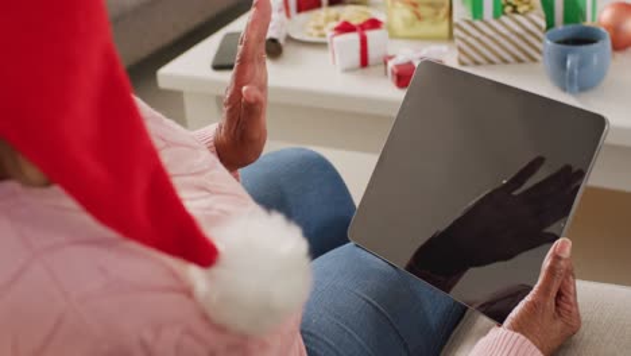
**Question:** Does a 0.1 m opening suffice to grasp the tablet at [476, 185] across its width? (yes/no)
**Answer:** no

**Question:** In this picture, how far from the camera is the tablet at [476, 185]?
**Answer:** 1.59 m

